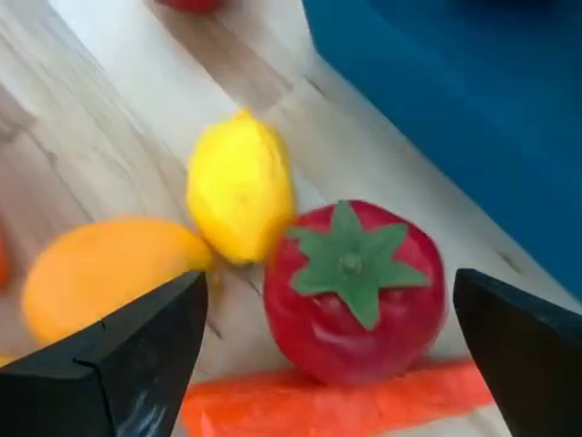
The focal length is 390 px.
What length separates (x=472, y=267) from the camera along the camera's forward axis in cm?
18.1

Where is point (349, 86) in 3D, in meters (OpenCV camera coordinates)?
(0.032, -0.071, 0.213)

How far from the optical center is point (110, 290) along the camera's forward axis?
0.14 m

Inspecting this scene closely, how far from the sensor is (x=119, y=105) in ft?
0.73

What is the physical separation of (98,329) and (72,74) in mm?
214

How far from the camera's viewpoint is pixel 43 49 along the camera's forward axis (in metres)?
0.24

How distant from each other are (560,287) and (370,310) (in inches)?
4.47

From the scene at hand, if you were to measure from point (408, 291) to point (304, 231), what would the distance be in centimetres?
3.9

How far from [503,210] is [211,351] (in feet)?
0.48

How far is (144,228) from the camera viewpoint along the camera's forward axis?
15.5cm

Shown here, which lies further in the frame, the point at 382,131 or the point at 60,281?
the point at 382,131

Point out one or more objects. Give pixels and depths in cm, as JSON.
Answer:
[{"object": "lemon", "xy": [239, 183], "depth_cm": 15.6}, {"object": "red tomato", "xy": [353, 289], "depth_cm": 12.2}]

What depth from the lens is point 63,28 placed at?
242mm

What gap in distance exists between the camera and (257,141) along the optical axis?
162 millimetres

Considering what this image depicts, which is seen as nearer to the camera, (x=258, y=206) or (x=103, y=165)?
(x=258, y=206)

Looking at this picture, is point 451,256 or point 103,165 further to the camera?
point 103,165

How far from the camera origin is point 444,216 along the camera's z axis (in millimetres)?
189

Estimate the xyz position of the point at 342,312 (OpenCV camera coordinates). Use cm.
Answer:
(1.6, 2.9, 12.1)
